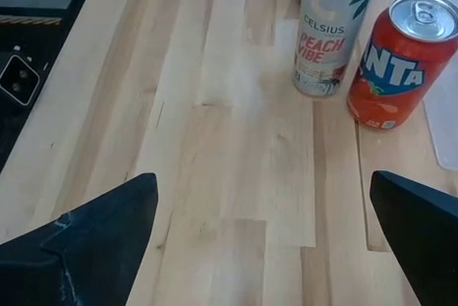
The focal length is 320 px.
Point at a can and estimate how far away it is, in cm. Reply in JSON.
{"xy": [413, 46], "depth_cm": 23.2}
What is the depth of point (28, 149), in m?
0.34
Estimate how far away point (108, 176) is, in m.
0.32
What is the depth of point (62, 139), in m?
0.34
